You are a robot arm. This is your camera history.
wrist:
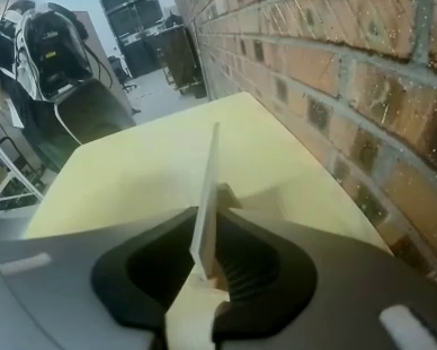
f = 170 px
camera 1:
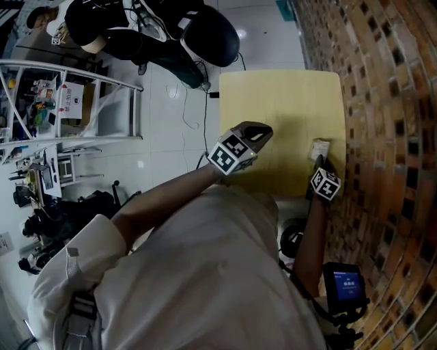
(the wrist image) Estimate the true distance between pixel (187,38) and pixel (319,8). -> It's about 105.7 inches.
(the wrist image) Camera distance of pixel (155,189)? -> Pixel (155,189) sits about 11.5 inches away.
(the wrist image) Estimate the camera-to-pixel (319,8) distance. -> Approximately 3.9 inches.
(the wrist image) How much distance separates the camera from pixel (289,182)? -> 9.5 inches.
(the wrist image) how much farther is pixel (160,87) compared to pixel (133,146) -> 111.8 inches, approximately.
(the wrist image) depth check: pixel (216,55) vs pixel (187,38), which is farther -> Pixel (187,38) is more distant.
